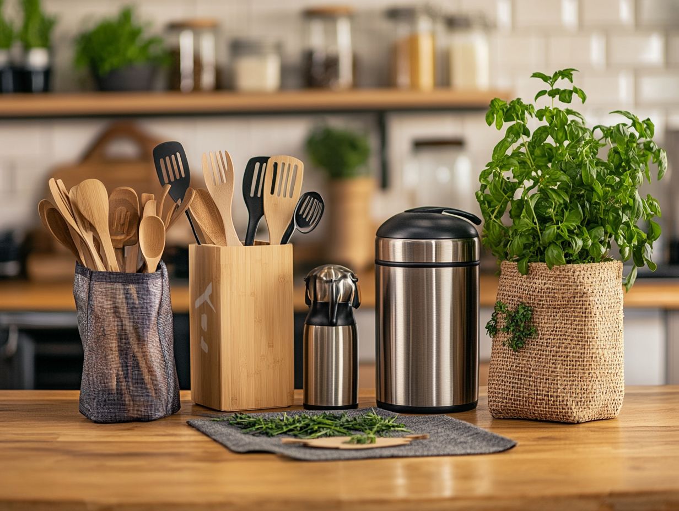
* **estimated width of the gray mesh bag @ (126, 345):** 0.09 m
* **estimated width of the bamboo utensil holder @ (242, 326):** 0.11 m
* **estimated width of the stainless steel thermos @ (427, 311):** 0.11 m
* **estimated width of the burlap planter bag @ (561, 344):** 0.13 m
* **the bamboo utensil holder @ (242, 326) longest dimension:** 0.18 m
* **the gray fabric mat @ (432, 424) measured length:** 0.32 m
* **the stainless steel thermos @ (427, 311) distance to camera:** 1.35 m
